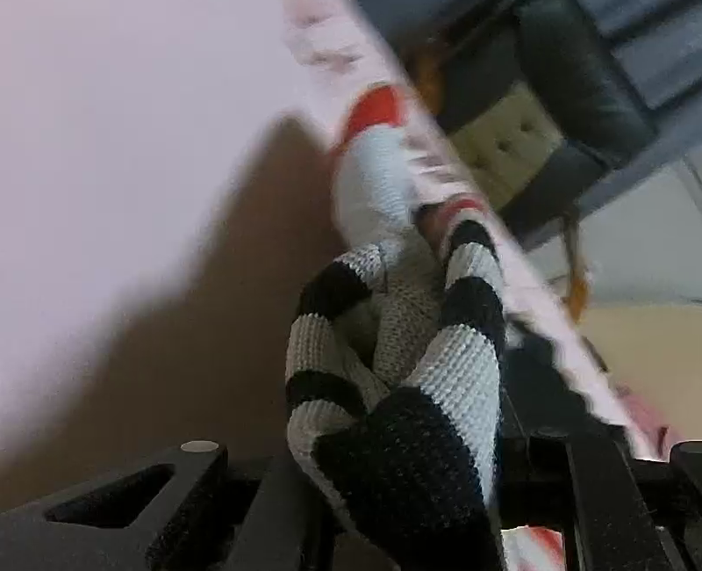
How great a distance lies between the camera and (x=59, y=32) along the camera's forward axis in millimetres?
151

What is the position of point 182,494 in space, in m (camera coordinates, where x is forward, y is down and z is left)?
(0.082, 0.027, 0.023)

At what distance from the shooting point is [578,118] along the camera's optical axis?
1.283 meters

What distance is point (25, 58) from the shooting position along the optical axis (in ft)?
0.454

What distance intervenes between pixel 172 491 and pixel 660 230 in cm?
175.0

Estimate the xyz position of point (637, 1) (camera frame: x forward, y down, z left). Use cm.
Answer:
(129.5, -64.8, -63.9)

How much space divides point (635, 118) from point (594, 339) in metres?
0.676

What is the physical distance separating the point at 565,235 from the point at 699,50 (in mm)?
544

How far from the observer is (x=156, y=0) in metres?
0.195

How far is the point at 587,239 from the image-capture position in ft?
5.429

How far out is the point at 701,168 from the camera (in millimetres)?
1524

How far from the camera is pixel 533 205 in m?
1.377

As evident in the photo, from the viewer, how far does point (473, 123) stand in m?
1.273

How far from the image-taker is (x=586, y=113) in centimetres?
127.6

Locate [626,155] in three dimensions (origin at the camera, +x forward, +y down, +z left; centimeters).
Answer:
(132.7, -28.3, -59.6)
